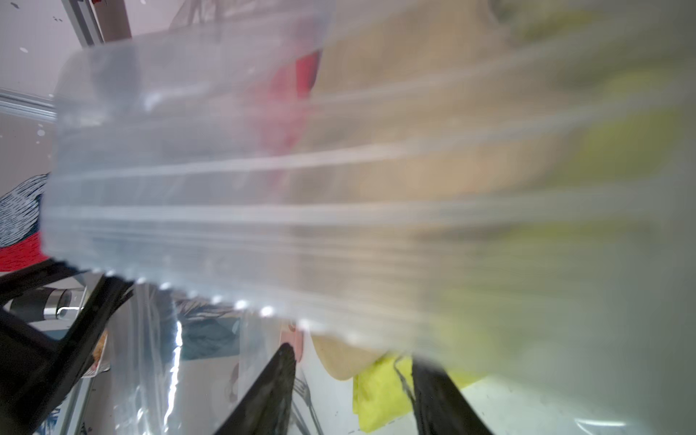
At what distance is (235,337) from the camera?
622 millimetres

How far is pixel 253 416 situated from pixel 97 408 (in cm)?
70.1

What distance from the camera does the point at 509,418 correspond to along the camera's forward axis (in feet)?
0.43

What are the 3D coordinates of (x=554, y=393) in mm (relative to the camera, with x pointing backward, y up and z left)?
(-121, -83, -102)

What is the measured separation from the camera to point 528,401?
0.12 metres

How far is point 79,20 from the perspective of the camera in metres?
0.41

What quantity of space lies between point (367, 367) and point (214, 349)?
570 millimetres

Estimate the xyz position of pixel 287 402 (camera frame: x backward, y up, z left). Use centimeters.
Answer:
(-8.6, -6.2, 2.2)

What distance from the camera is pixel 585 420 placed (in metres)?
0.10

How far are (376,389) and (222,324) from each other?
574mm

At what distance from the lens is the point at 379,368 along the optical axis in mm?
181

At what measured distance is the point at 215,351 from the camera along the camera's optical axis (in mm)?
597

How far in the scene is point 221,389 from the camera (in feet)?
1.90

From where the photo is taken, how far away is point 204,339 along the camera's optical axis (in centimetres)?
59.4

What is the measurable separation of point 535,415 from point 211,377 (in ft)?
2.21

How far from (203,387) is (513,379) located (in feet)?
2.19

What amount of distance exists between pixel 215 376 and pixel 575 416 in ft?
2.26

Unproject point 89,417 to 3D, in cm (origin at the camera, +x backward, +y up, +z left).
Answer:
(-47.0, -36.3, 50.0)
